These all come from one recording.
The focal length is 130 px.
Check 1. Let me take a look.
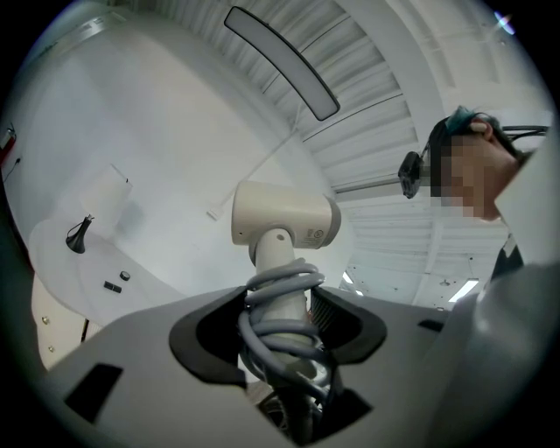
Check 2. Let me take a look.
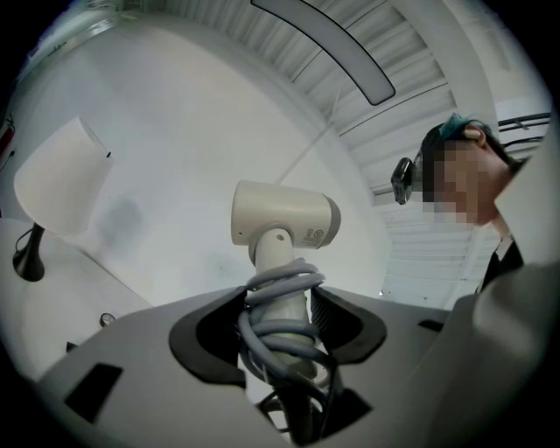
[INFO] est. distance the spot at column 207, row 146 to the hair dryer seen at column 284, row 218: 67.1 cm
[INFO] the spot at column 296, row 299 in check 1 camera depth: 8.5 cm
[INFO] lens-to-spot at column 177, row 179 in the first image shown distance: 73.5 cm
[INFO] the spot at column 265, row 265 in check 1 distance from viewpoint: 10.2 cm
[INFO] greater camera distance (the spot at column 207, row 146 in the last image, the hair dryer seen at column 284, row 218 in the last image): The spot at column 207, row 146 in the last image
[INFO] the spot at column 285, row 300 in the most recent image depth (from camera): 9.5 cm
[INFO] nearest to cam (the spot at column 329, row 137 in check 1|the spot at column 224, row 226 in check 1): The spot at column 224, row 226 in check 1
